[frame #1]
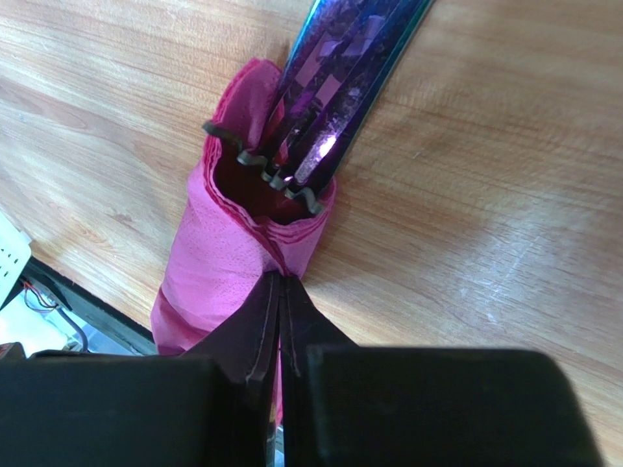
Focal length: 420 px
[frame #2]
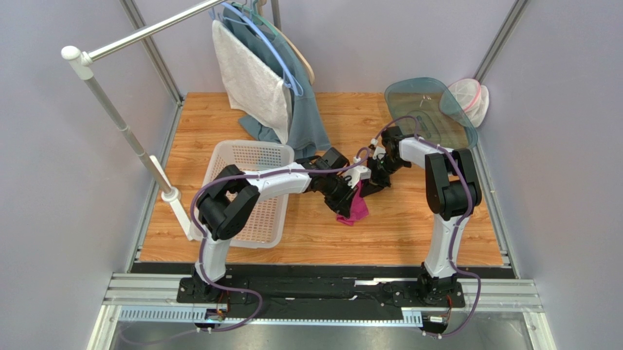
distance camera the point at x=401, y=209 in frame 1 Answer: 3.8 inches
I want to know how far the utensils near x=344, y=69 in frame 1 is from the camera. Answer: 3.0 inches
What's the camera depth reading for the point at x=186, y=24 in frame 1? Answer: 3.5 inches
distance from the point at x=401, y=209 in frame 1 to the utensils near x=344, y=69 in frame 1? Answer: 1.4 inches
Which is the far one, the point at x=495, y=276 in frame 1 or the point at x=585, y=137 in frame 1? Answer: the point at x=495, y=276 in frame 1
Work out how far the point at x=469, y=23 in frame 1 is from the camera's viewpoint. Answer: 2.4 inches
